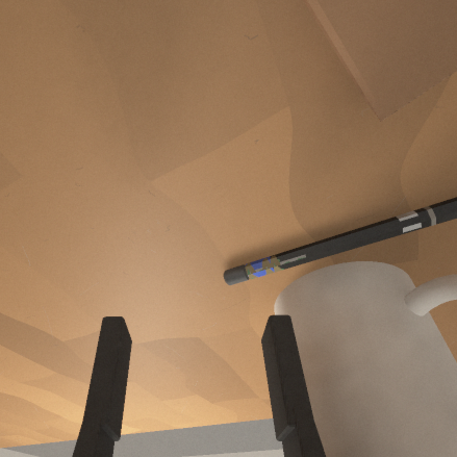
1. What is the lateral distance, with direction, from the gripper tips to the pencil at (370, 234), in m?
right: 0.070m
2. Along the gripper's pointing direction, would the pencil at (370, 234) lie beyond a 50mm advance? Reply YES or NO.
NO
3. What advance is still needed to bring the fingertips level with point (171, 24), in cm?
about 4.1cm
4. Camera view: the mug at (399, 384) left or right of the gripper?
right
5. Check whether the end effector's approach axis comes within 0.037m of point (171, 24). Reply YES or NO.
NO
